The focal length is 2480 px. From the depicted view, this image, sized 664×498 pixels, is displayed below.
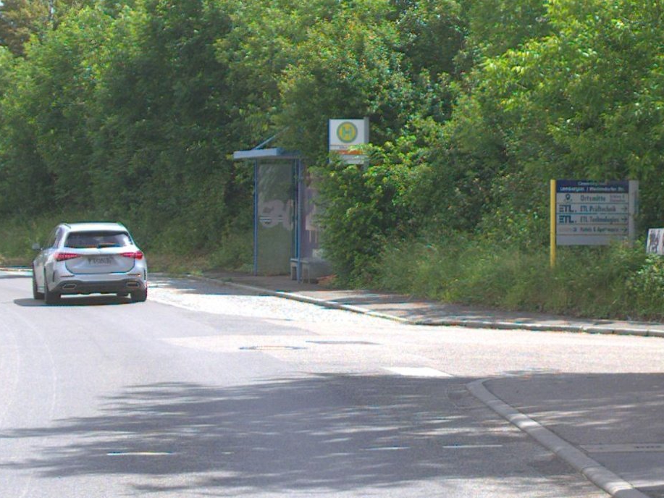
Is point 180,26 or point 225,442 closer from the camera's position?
point 225,442

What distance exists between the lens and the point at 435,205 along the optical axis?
48111 millimetres

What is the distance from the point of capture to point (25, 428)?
17.8 meters

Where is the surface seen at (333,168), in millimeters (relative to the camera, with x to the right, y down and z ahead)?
(24, -1664, 51595)

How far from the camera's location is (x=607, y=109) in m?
43.5

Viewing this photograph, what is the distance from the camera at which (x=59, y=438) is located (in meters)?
17.2

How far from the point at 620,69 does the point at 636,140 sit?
1.33 meters

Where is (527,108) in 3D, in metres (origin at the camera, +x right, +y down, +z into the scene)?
(3.36, -2.39, 42.64)

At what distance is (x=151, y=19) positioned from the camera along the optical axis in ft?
257

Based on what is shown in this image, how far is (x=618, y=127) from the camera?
1687 inches

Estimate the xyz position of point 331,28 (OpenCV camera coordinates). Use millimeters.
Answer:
(-22, -4991, 56640)

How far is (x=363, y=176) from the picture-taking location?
50136 mm

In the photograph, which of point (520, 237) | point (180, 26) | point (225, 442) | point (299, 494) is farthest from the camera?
point (180, 26)

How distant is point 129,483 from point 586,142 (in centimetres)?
2782

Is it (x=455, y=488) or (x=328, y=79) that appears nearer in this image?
(x=455, y=488)

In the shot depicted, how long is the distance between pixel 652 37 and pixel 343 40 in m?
12.5

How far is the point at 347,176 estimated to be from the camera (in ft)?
164

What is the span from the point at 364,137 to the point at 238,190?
52.0 ft

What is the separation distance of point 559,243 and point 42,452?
91.2ft

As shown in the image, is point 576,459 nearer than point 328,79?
Yes

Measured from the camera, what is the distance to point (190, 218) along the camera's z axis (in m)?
72.4

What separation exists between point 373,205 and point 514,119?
4.18m

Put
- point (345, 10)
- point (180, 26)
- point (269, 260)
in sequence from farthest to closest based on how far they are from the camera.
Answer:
point (180, 26)
point (269, 260)
point (345, 10)
